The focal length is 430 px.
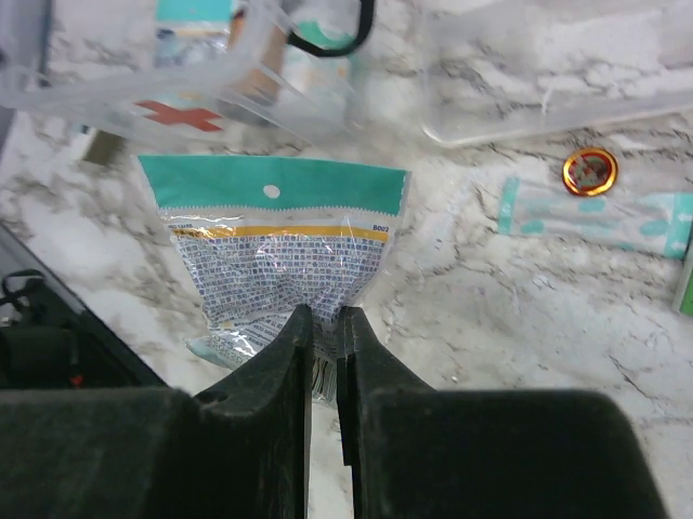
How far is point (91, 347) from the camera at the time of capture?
1.285 feet

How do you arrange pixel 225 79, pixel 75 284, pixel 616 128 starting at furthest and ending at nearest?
1. pixel 75 284
2. pixel 616 128
3. pixel 225 79

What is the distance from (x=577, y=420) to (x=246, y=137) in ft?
1.09

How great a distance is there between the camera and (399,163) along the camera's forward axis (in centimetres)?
27.3

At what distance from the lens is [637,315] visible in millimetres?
211

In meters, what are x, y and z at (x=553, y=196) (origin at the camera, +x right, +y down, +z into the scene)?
(0.109, -0.035, 0.225)

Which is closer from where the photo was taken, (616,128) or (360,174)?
(360,174)

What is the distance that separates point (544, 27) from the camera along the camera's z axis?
0.24 metres

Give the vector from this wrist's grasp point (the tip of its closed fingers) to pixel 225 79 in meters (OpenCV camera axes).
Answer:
(-0.047, -0.098, 0.037)

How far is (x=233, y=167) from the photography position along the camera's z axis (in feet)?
0.39

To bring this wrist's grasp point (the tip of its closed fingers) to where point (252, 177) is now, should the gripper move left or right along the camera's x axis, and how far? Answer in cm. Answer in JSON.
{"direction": "left", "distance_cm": 2.0}

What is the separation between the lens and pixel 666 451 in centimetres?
20.3

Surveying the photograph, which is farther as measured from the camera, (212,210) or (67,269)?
(67,269)

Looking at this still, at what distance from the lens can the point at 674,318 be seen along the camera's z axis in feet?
0.67

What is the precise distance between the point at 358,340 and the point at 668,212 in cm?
18.2

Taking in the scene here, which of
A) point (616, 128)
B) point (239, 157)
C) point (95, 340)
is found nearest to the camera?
point (239, 157)

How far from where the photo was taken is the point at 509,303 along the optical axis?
238mm

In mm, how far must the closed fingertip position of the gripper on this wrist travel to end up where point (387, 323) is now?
127

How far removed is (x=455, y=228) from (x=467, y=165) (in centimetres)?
3.8

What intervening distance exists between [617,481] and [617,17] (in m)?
0.27

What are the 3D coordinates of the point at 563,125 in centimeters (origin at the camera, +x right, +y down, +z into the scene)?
(11.8, -7.4, 23.1)

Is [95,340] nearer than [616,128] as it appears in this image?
No

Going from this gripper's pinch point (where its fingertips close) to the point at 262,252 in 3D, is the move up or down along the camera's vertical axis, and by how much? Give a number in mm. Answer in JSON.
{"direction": "up", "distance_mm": 21}

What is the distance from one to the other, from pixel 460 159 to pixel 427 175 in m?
0.02

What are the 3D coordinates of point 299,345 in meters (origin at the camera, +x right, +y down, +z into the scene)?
(-0.012, 0.021, 0.104)

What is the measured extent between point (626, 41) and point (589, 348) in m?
0.16

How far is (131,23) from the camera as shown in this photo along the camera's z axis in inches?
15.87
